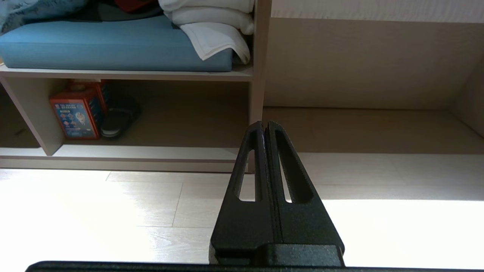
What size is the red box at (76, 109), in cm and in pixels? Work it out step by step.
Actual size: about 19.9 cm
Opposite edges: (71, 91), (85, 139)
Size in the image = sqrt((85 - 71)^2 + (139 - 91)^2) = 50 px
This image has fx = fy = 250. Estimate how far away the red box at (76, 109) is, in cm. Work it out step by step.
Depth = focal length * actual size / size in the image = 250 * 19.9 / 50 = 99.5 cm
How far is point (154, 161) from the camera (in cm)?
97.9
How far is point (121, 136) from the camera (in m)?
1.068
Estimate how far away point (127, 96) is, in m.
1.189
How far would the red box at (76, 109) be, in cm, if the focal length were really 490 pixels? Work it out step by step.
Depth = focal length * actual size / size in the image = 490 * 19.9 / 50 = 195.0 cm
